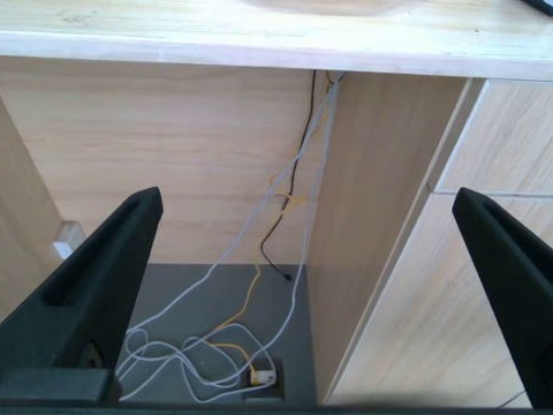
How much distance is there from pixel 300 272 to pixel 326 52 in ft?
3.526

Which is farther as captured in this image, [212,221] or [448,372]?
[212,221]

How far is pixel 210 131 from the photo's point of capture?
95.7 cm

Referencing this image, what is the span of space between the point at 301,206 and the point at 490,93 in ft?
2.789

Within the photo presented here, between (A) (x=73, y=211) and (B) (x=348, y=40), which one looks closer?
(B) (x=348, y=40)

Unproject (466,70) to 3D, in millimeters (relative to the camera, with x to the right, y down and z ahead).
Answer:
(149, -107, 300)

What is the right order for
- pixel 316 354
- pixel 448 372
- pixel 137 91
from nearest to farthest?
pixel 448 372, pixel 137 91, pixel 316 354

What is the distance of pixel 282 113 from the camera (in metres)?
0.920

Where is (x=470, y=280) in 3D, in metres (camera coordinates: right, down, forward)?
(0.256, 0.097, 0.499)

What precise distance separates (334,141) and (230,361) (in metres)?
0.701

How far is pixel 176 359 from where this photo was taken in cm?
112.5

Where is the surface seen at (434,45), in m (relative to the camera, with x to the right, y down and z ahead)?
(0.127, -0.129, 0.307)

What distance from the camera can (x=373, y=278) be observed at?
1.835 ft

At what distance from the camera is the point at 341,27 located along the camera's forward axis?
31.1 centimetres

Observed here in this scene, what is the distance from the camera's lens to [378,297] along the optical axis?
0.536m

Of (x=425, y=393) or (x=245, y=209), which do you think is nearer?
(x=425, y=393)

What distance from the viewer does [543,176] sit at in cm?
36.0

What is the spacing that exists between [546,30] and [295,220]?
34.40 inches

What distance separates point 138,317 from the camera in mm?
1211

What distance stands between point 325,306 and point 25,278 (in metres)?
0.765

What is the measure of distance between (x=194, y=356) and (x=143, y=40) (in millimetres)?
1041

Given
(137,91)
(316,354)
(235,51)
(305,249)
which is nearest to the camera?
(235,51)

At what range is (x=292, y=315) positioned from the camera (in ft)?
3.986
